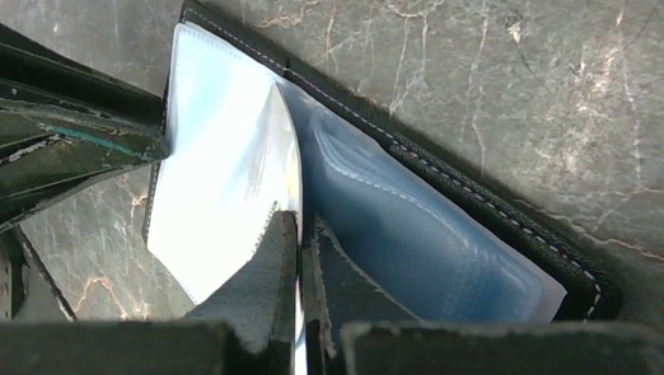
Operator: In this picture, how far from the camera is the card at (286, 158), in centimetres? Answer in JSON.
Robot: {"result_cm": 15.1}
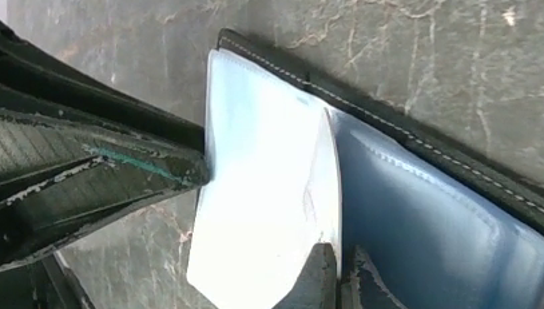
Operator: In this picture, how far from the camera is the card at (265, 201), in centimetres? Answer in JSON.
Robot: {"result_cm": 19.1}
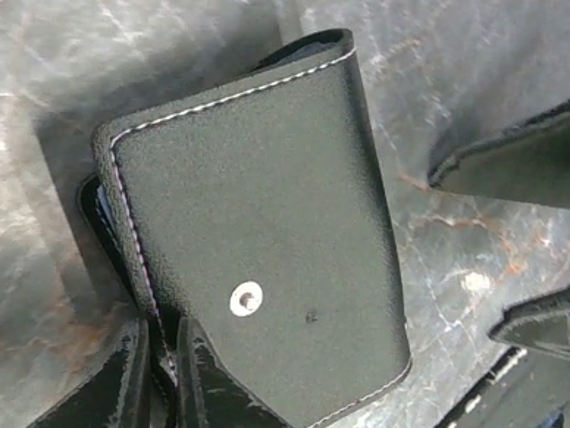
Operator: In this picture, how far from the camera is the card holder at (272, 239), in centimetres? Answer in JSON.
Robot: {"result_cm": 15.2}
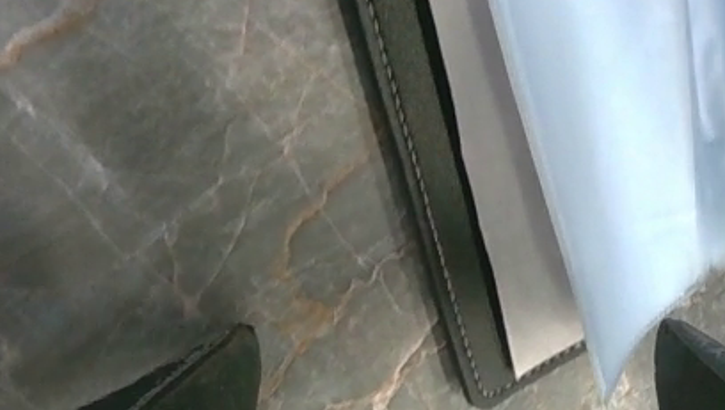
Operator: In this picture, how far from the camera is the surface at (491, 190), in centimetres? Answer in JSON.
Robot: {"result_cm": 16.0}
